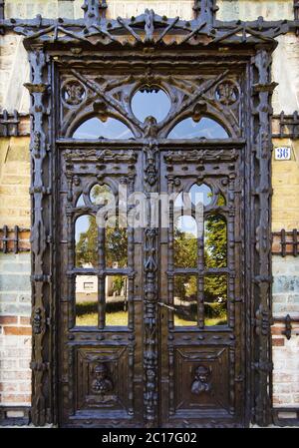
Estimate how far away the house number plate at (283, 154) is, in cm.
274.0
